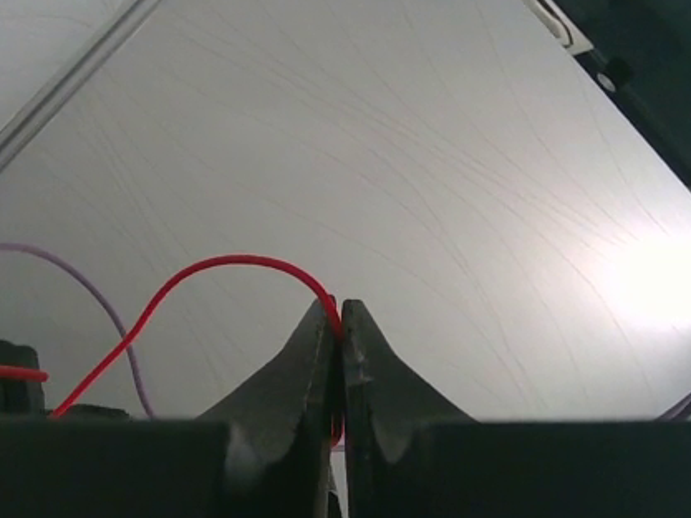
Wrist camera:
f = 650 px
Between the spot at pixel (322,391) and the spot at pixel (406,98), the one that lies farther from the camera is the spot at pixel (406,98).
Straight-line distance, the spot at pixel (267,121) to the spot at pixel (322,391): 86.8 cm.
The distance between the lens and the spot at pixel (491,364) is 100.4 cm.
